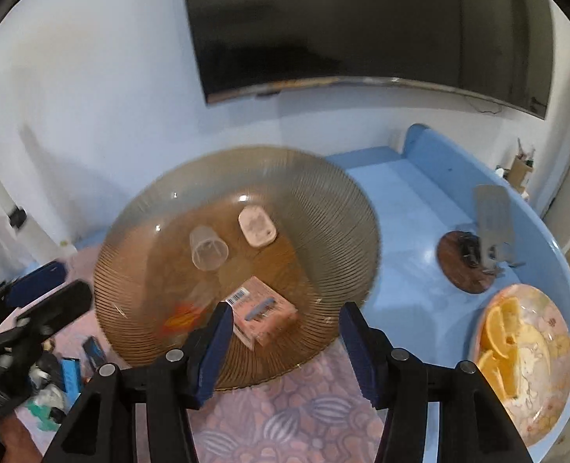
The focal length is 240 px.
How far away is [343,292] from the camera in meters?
0.188

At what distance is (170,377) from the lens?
0.199 ft

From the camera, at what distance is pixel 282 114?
339 mm

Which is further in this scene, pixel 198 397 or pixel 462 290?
pixel 462 290

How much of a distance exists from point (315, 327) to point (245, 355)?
0.062 meters

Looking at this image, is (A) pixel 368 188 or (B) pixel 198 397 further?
(A) pixel 368 188

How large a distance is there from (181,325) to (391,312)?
0.204 meters

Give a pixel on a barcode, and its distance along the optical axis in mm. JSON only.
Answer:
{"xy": [237, 296], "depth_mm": 204}

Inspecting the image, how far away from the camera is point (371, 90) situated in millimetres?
344

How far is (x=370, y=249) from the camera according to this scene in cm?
17.7

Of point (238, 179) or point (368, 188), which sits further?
point (368, 188)

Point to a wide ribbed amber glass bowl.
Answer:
(321, 203)

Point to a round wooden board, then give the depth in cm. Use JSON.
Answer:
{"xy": [461, 277], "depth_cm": 22.2}

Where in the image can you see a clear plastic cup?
[207, 248]

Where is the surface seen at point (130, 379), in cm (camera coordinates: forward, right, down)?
(6.0, -5.5, 5.1)

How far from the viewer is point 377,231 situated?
0.180 metres

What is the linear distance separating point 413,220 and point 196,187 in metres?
0.287

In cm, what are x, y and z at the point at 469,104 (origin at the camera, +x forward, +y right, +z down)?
(40.9, 45.9, -32.7)

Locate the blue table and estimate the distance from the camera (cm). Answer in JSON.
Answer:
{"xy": [399, 210], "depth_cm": 31.2}

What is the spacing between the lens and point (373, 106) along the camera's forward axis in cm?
36.8

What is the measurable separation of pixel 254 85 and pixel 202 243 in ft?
0.565

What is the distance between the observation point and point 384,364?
2.70 inches
